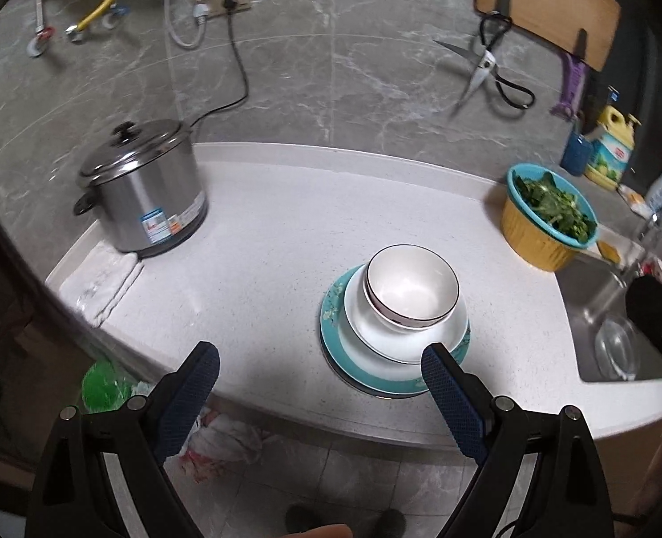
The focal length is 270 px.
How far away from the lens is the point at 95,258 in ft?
1.513

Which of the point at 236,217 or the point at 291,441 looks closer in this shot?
the point at 236,217

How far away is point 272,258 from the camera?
51.6 cm

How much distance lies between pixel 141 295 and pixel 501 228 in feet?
2.787

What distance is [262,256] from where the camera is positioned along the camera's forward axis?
52.1 centimetres

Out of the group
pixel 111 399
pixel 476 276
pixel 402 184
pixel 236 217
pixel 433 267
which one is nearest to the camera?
pixel 433 267

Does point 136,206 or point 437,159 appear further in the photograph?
point 437,159

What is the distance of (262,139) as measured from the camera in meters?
0.734

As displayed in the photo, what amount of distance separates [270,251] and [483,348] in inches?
17.11

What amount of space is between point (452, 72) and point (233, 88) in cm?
58.7

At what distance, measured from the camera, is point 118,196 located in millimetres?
379

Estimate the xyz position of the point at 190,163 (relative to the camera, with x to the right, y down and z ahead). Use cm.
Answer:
(-29.3, -22.3, 48.7)

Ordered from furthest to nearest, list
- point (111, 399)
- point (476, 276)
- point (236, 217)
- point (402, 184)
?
point (111, 399)
point (402, 184)
point (236, 217)
point (476, 276)

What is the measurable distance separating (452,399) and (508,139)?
73.6 centimetres

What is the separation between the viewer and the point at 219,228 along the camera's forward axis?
574 mm

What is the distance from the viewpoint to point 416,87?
0.534 metres

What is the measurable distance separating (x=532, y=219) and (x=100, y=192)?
0.862 meters

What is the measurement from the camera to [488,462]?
0.048m

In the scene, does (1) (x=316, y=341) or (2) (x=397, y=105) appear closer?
(1) (x=316, y=341)

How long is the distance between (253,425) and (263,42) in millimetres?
1425

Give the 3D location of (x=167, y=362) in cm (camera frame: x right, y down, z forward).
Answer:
(-25.9, 14.8, 36.0)

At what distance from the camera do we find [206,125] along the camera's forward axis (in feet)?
2.374

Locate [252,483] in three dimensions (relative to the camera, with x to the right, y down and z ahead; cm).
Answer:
(-34.0, 95.0, 89.9)
